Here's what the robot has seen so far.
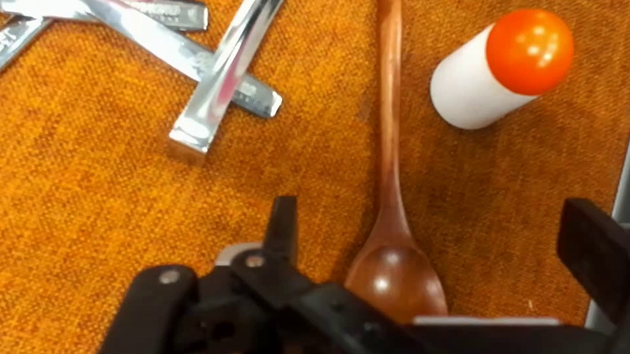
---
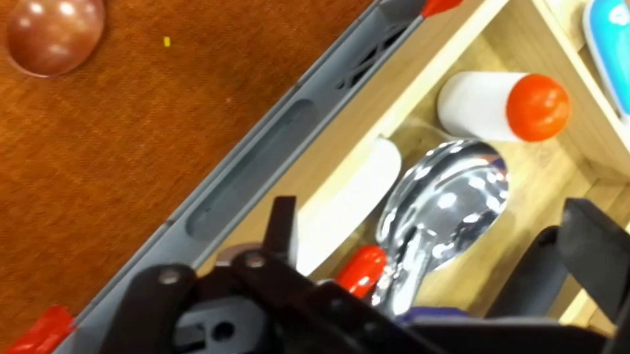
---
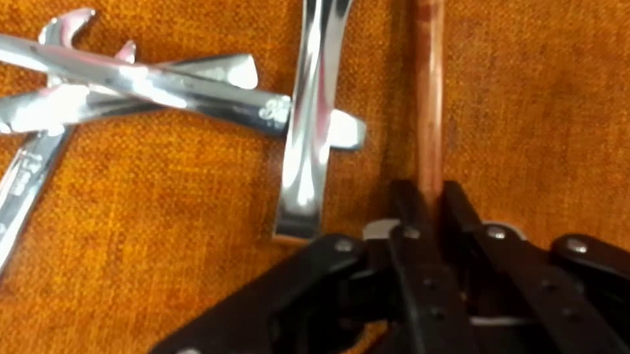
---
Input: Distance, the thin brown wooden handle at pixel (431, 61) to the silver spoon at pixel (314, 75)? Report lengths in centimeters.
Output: Approximately 3.9 cm.
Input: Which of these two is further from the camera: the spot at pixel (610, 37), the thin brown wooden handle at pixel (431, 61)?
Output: The spot at pixel (610, 37).
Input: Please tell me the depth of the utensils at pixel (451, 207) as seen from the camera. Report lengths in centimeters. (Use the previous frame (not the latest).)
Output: Approximately 22.8 cm.
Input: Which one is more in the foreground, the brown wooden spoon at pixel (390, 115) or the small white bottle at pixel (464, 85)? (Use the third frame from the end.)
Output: The small white bottle.
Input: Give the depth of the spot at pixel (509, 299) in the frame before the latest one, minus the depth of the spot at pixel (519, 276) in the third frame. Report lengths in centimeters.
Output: 14.9 cm.
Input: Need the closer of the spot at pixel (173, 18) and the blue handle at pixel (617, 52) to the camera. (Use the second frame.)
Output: The blue handle at pixel (617, 52).
